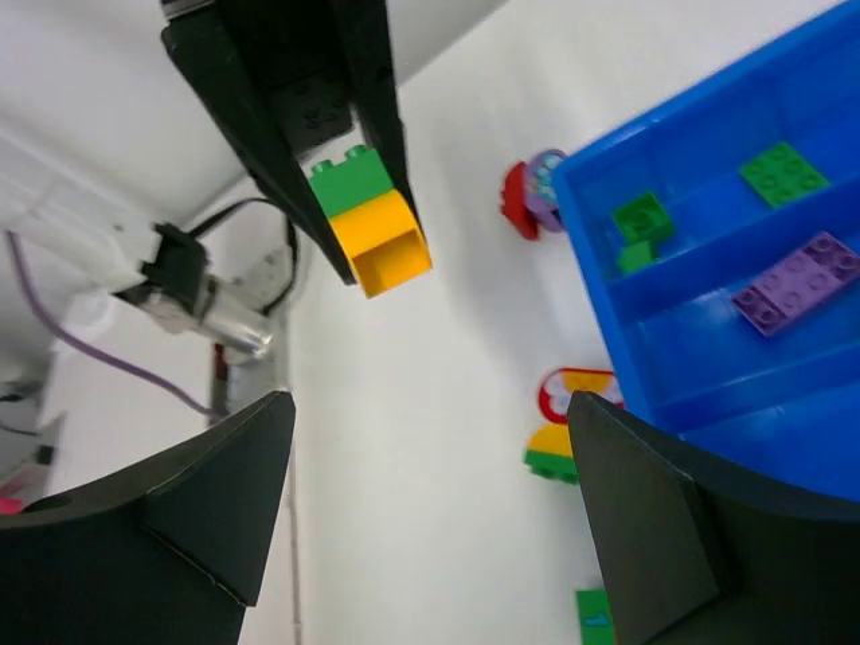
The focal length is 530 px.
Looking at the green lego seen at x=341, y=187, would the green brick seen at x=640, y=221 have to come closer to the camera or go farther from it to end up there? Closer.
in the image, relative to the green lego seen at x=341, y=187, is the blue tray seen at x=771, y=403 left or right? Right.
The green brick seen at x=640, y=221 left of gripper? No.
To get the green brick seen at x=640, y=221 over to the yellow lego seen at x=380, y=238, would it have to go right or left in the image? Left.
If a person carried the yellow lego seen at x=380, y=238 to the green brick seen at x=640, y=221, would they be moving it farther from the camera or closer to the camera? Farther.
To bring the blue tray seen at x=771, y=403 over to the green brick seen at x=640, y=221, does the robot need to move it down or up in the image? Up.
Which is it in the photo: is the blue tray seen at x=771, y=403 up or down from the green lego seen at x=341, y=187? Down.
